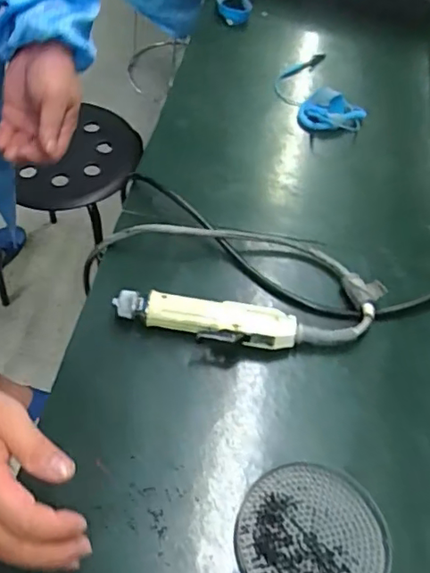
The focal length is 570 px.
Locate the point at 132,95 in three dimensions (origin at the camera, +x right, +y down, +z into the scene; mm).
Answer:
(-294, -681, 1965)

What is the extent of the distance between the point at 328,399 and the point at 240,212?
234mm

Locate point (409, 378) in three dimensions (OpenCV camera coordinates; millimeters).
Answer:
(182, 86, 562)

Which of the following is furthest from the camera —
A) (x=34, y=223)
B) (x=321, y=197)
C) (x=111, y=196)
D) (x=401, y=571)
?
(x=34, y=223)

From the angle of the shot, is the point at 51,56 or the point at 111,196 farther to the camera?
the point at 111,196

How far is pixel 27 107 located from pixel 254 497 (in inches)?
17.62

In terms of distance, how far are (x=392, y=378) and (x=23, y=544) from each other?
359mm

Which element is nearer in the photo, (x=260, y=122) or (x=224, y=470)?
(x=224, y=470)

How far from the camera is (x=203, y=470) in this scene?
492 mm

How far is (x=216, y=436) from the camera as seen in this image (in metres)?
0.511

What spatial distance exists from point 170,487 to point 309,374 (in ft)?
0.550

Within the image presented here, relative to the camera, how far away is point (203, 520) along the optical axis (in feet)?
1.547

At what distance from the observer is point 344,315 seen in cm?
58.2

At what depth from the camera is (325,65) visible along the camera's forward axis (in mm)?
806

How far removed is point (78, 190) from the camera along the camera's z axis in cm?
107.5

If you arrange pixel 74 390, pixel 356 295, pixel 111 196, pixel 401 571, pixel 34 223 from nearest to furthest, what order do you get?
pixel 401 571
pixel 74 390
pixel 356 295
pixel 111 196
pixel 34 223

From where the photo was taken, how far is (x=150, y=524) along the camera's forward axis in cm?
46.9

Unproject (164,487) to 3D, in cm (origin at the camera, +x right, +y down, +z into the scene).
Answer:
(-4.3, 16.8, 48.4)

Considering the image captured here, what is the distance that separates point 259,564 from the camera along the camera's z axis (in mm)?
453

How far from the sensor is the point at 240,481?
48.5cm

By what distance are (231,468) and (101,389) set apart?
0.138m

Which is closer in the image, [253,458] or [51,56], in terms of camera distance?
[253,458]

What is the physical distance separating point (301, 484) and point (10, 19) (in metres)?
0.529
